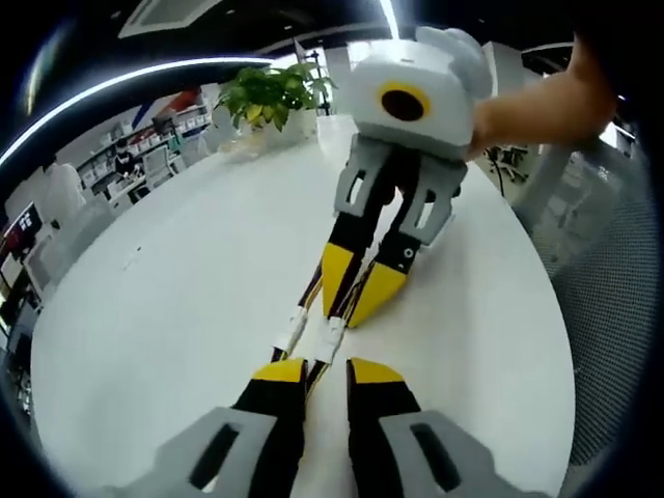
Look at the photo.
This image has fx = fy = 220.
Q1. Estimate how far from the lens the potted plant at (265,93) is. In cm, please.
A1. The potted plant at (265,93) sits about 49.8 cm away.

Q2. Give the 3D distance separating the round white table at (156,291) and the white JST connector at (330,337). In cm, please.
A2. Roughly 22.0 cm in a straight line.

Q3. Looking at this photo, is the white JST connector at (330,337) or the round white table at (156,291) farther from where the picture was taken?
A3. Probably the round white table.

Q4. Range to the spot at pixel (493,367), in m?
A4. 0.099 m, roughly.

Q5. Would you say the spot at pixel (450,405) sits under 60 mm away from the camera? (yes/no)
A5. No.

